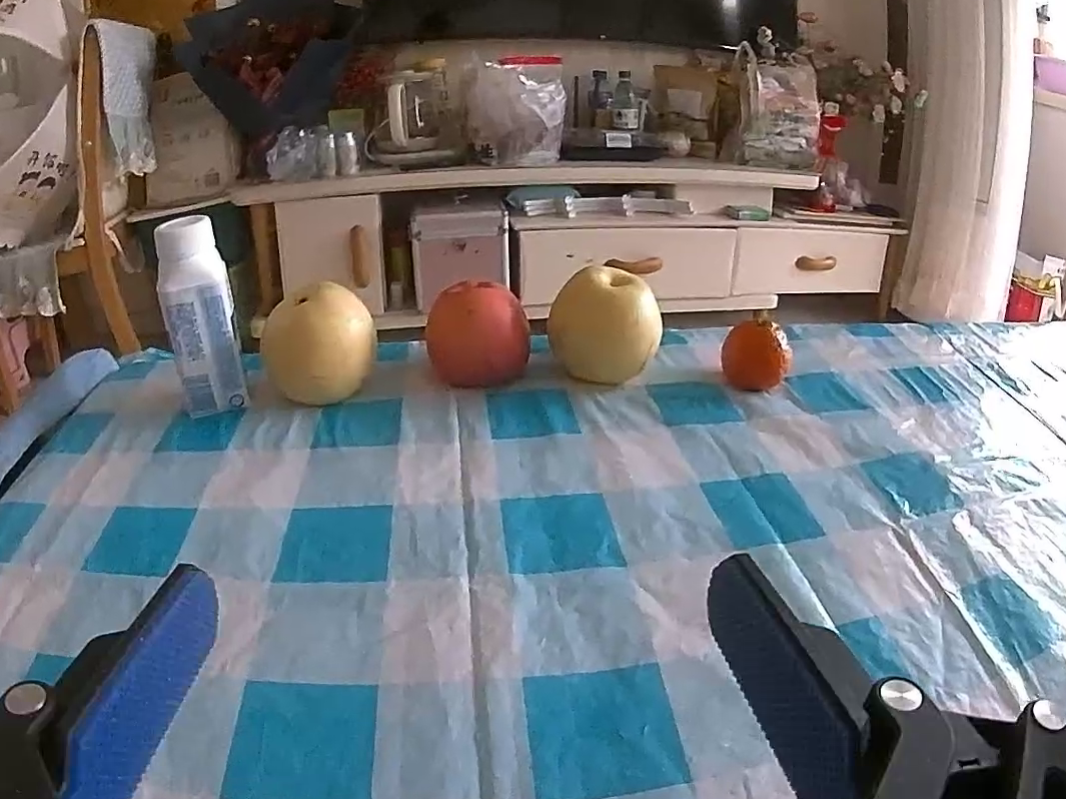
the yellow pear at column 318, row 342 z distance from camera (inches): 15.2
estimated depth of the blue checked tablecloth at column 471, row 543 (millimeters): 291
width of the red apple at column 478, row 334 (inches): 2.8
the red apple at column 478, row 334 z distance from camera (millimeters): 402
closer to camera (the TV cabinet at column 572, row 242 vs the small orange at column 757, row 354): small orange
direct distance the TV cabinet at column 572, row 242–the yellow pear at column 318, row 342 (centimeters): 109.6
